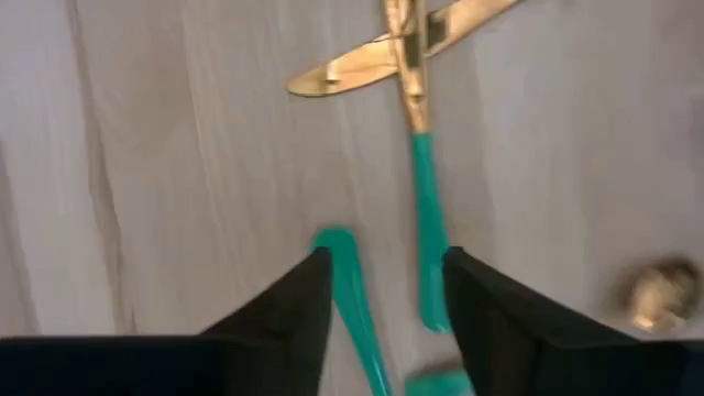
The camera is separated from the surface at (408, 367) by 18.9 cm.
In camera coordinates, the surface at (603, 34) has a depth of 18.7 cm.
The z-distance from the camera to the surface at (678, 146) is 19.0 cm.
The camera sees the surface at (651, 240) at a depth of 19.1 cm.
